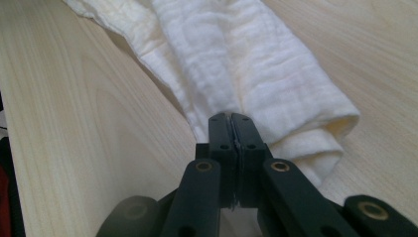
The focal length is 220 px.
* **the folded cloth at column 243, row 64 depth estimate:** 12.4 cm
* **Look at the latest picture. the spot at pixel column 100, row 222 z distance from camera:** 11.1 cm
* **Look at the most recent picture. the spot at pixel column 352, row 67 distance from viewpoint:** 11.9 cm
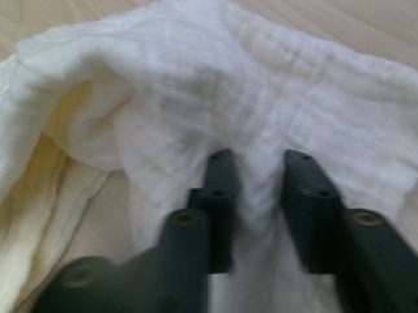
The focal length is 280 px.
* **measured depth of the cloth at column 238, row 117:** 10.0 cm
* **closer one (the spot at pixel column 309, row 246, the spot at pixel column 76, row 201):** the spot at pixel column 309, row 246
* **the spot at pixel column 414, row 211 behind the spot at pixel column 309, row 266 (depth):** 2.8 cm
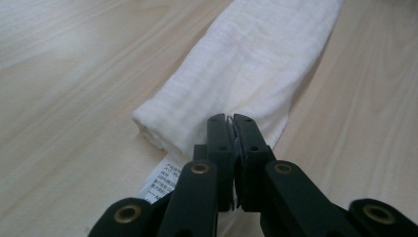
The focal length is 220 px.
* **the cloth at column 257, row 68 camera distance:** 13.8 cm
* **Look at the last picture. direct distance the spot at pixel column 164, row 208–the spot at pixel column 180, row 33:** 13.1 cm
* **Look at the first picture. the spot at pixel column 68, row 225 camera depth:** 11.4 cm
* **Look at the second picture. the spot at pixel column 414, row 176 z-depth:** 8.8 cm
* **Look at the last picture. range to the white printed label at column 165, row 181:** 9.6 cm
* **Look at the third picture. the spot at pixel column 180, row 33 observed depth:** 16.1 cm
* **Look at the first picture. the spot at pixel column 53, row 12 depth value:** 20.8 cm
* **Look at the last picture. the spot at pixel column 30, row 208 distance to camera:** 9.5 cm
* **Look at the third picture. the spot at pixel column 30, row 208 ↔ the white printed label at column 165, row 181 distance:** 5.9 cm
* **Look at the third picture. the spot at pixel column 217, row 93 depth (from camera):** 11.5 cm
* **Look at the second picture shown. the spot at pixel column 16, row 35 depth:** 17.6 cm
